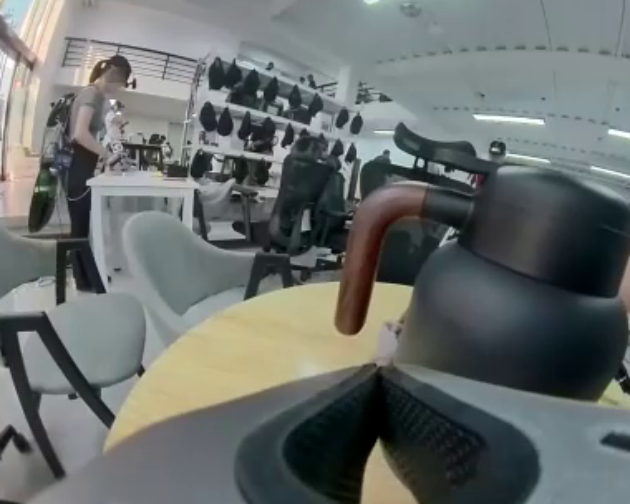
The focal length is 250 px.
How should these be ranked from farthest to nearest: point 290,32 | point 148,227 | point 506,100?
1. point 506,100
2. point 290,32
3. point 148,227

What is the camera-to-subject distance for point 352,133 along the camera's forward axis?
123.41 inches

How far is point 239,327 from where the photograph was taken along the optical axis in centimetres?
31.4

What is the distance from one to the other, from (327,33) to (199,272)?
3662 millimetres

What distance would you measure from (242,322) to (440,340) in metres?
0.265

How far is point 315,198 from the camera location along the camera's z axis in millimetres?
1859

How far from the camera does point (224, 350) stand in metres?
0.272

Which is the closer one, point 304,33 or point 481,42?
point 481,42

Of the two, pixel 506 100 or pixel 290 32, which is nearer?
pixel 290 32

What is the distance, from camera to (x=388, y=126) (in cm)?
460.8

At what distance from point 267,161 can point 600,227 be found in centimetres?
280.7

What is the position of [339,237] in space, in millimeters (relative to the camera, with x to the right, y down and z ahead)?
(192, -115, 2037)

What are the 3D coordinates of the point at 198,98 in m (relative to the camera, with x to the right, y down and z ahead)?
(-1.114, -1.350, 2.045)

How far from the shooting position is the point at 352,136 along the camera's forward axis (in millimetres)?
3169

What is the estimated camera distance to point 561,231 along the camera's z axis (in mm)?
73

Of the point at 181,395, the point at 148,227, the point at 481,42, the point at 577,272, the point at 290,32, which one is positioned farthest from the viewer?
the point at 290,32

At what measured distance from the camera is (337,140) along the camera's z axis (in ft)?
9.893

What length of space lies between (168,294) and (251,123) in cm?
219.5

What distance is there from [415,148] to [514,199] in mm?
901

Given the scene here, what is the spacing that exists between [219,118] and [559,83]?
4.164 metres

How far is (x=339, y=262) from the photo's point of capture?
228.7 cm

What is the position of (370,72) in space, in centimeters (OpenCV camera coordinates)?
(77.5, -295.5, 348.0)

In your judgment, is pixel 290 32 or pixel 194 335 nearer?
pixel 194 335
